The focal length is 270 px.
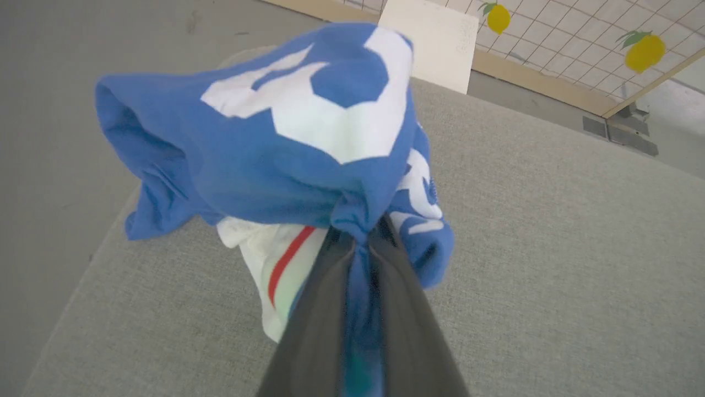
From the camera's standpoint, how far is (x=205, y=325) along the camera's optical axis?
0.540ft

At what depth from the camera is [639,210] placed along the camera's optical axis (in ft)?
0.71

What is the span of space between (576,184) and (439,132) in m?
0.12

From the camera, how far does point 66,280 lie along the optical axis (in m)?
0.49

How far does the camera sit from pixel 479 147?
8.90 inches

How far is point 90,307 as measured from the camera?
17.0cm

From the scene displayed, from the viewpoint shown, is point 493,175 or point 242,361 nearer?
point 242,361

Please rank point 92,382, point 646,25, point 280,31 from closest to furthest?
1. point 92,382
2. point 646,25
3. point 280,31

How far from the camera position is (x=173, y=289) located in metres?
0.17

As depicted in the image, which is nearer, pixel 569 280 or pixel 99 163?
pixel 569 280

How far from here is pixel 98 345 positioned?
0.529ft

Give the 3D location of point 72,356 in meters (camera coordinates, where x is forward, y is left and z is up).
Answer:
(0.159, 0.181, -0.110)

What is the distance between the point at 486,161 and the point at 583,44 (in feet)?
1.93

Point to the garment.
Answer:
(286,143)

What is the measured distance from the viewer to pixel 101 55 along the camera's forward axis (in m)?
0.67

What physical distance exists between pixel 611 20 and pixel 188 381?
828mm

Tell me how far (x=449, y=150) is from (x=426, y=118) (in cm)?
3.6

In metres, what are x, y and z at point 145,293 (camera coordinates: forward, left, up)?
(0.173, 0.138, -0.071)
